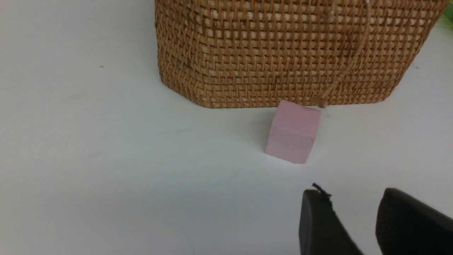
[request] Would you mind estimating how wide the pink cube is, in millimeters? No need to be exact.
[reply] 34
[request] For this image, determine the depth of the pink cube. I need it in millimeters. No need to be exact.
[reply] 252
